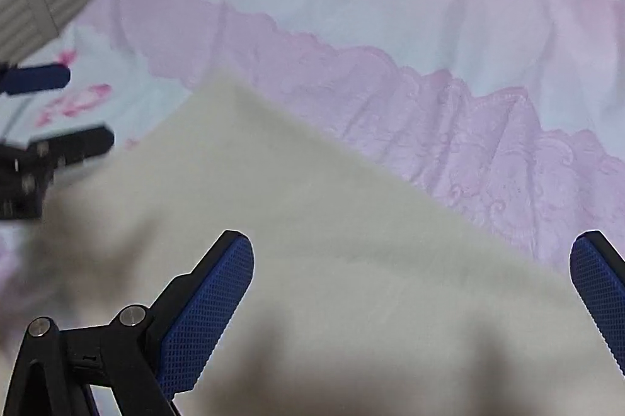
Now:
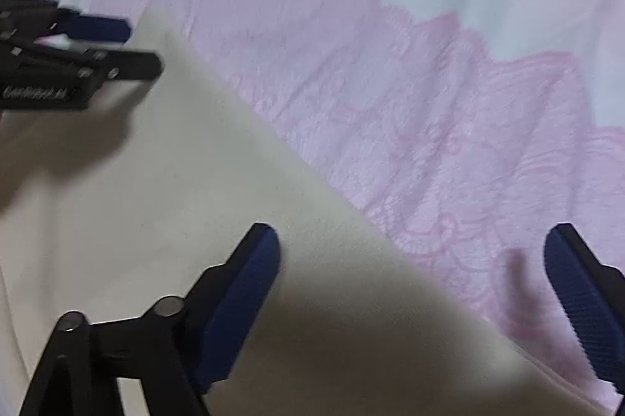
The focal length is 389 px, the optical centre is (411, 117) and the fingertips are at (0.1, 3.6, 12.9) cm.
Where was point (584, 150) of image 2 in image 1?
[536, 144]
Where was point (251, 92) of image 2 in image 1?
[317, 126]
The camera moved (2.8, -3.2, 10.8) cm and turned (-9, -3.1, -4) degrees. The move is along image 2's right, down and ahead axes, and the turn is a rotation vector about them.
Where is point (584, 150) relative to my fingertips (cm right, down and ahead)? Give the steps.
In image 1: (536, 144)
Lens distortion: large, but it has little effect on this depth
Corrected for the turn = (536, 144) rotated by (9, 3.1, 4) degrees = (560, 92)
Parallax in y = 92 - 150 = -58 px
Pixels from centre = 92 - 117 = -25 px
Depth = (focal length × move down - pixels from centre × move ahead) / parallax = (389 × (-3.2) - (-25) × 10.8) / (-58) = (-1244.8 - (-270)) / (-58) = -974.8 / (-58) = 16.8 cm
Right of the camera ≈ 8.0 cm
Down from the camera ≈ 1.5 cm
Offset = (right, down, depth) - fingertips = (8.0, 1.5, 16.8) - (0.1, 3.6, 12.9) = (7.9, -2.1, 3.9) cm
Is that point where the fingertips would close? no
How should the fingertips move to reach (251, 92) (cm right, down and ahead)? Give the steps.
In image 1: (317, 126)
Lens distortion: too large to triangulate
Depth ≈ 19.3 cm
Right of the camera ≈ -8.5 cm
Down from the camera ≈ -1.3 cm
Offset = (right, down, depth) - fingertips = (-8.5, -1.3, 19.3) - (0.1, 3.6, 12.9) = (-8.6, -4.9, 6.4) cm
Is that point where the fingertips would close? no
